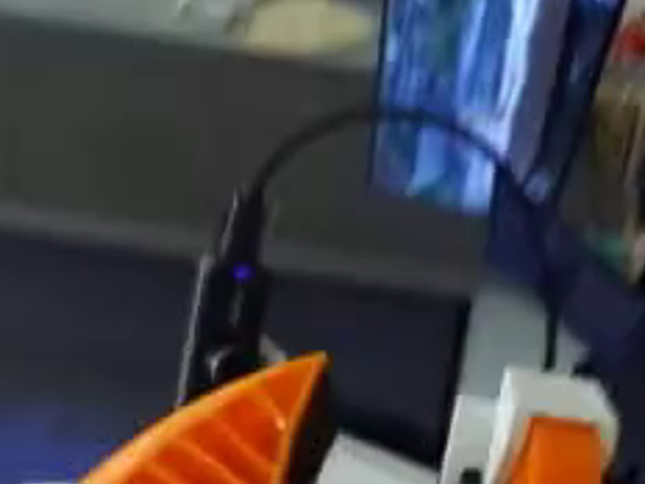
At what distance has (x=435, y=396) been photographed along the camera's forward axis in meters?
2.862

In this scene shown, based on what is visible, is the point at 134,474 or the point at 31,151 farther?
the point at 31,151

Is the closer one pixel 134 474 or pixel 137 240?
pixel 134 474

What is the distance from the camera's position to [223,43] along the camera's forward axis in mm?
3243

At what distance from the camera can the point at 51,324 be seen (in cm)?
291.2

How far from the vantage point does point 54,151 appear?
321.9 centimetres

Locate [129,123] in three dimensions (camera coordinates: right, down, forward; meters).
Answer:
(-0.544, -0.340, 3.214)

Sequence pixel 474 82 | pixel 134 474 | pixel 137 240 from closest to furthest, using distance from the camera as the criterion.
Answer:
pixel 134 474 → pixel 474 82 → pixel 137 240

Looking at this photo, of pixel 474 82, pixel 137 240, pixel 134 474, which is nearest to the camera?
pixel 134 474

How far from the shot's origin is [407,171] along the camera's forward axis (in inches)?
76.66

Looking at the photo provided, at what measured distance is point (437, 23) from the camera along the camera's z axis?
1.707m

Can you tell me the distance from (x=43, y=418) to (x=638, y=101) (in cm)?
166.2

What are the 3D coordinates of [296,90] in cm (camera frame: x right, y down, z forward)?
(-6.7, -45.2, 318.9)

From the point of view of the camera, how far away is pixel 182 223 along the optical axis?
3136 mm

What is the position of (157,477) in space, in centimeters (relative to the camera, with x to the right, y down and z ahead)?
(-2.2, 3.3, 14.6)

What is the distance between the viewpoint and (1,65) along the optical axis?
328.7cm

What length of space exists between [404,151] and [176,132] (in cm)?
139.7

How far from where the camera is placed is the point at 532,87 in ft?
5.492

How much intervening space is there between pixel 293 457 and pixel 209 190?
301.8cm

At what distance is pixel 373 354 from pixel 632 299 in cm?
193.0

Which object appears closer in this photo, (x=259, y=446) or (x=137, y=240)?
(x=259, y=446)

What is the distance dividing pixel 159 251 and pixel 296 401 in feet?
9.719

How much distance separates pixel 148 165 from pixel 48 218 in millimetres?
315
